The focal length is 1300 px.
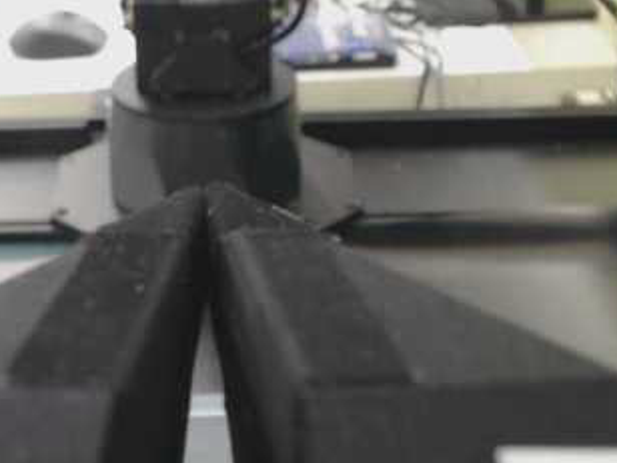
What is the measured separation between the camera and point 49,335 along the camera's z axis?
9.7 cm

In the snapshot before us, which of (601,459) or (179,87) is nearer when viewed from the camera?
(601,459)

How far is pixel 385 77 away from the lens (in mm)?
1170

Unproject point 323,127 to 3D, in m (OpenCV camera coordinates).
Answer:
(0.010, -0.072, 0.904)

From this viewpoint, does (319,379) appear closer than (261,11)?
Yes

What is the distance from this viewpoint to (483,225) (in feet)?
2.60

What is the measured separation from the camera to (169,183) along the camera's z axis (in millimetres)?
739

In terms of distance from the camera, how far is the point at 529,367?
0.09 m

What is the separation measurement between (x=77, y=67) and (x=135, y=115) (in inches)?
18.07

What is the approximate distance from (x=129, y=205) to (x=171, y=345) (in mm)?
645

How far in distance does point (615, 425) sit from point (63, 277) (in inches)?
1.99

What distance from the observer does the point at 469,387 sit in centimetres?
8.6

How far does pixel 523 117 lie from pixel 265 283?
0.83 m

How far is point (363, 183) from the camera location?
853 millimetres

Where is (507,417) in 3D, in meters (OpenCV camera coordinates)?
(0.012, 0.012, 0.083)

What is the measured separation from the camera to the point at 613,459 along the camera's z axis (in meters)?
0.08

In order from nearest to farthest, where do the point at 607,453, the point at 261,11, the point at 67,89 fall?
the point at 607,453, the point at 261,11, the point at 67,89

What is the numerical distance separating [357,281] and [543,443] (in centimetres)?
3.3

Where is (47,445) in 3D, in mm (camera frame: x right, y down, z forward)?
(-16, 13, 79)

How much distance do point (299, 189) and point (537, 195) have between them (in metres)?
0.16

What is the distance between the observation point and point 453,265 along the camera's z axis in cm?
75.3

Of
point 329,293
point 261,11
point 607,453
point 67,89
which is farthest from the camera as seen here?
point 67,89

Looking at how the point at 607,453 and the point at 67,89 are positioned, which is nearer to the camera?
the point at 607,453
